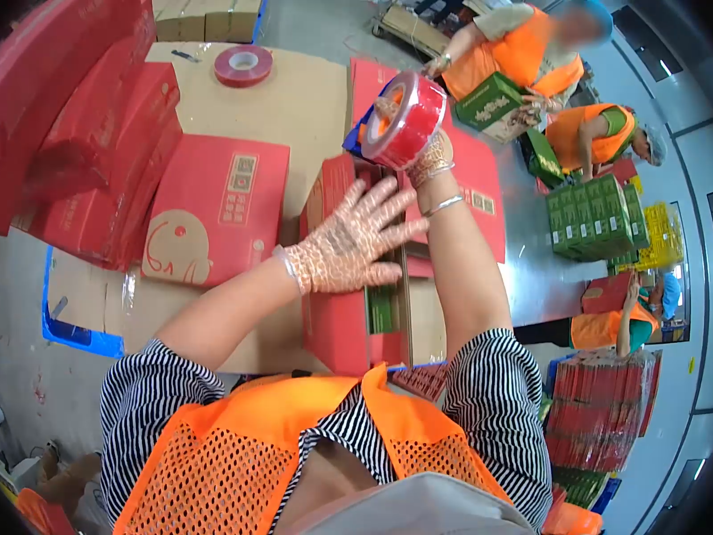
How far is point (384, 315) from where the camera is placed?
0.409 metres

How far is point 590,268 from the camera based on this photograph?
1.357 m

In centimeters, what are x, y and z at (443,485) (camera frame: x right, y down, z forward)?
(3.3, 8.1, 7.3)

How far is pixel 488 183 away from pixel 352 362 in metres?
0.599

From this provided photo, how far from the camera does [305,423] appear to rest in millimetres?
236

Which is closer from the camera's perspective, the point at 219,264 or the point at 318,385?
the point at 318,385

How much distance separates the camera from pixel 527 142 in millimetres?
1068

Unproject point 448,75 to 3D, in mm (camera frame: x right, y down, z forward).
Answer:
(389, -797, 885)

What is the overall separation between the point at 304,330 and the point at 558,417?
9.613 feet

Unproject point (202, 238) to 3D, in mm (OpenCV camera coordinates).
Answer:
(-290, -53, 452)

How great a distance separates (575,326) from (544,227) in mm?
642

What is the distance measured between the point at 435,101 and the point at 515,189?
113.8cm

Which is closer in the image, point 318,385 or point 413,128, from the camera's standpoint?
point 413,128

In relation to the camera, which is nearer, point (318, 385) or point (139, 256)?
point (318, 385)

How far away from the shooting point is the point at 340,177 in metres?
0.373

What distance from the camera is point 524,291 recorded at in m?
0.917

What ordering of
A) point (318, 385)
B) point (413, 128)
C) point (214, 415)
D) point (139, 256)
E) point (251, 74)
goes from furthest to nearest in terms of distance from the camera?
point (251, 74) → point (139, 256) → point (318, 385) → point (413, 128) → point (214, 415)

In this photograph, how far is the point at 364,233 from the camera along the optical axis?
0.321 m

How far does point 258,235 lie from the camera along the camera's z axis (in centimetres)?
49.1

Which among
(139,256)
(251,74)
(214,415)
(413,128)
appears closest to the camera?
(214,415)

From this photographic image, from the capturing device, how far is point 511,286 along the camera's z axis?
886 mm

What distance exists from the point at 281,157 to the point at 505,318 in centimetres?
50.5

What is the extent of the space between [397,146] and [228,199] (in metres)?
0.360
